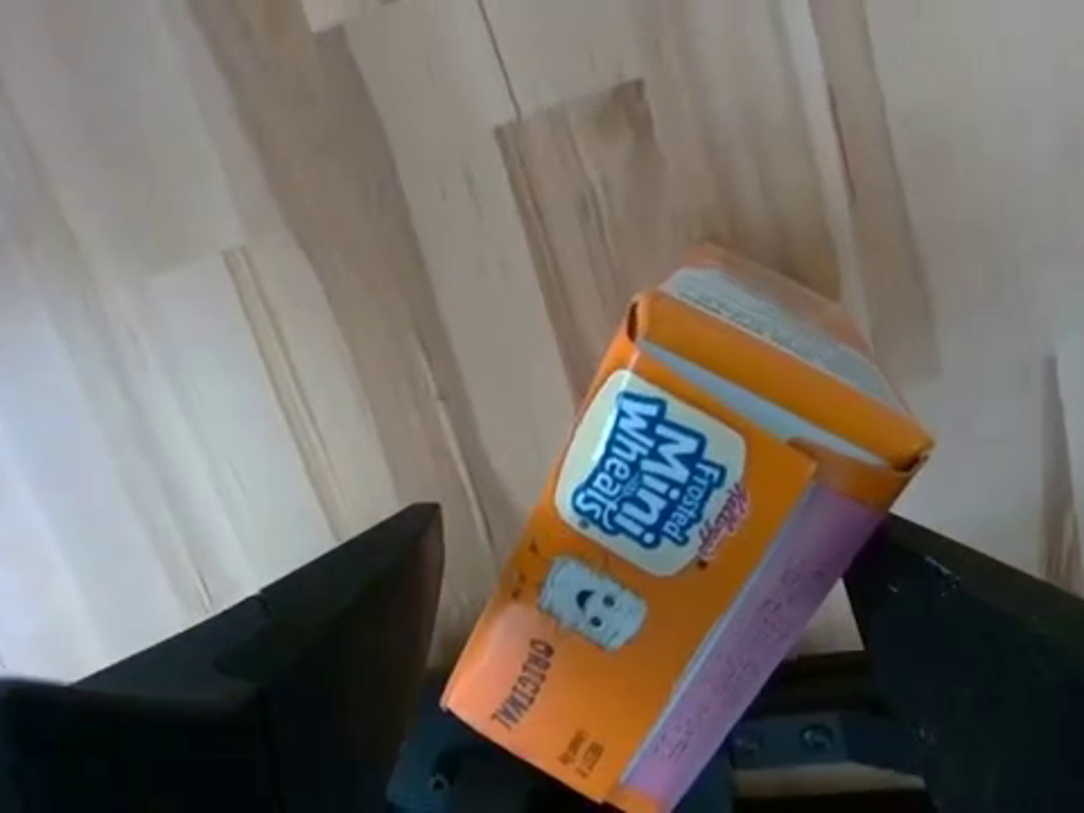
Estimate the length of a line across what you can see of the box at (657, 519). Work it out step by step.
True span ≈ 3.9 cm
Edge pixels: (560, 461), (813, 611)
Apparent span = √((813 − 560)² + (611 − 461)²) = 294 px
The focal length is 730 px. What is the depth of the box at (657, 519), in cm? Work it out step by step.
Distance = focal length × true span / apparent span = 730 × 3.9 / 294 = 9.7 cm
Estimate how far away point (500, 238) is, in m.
0.217
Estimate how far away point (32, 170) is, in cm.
24.2
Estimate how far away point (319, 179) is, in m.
0.223
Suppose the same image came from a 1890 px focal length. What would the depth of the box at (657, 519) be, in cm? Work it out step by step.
Distance = focal length × true span / apparent span = 1890 × 3.9 / 294 = 25.1 cm
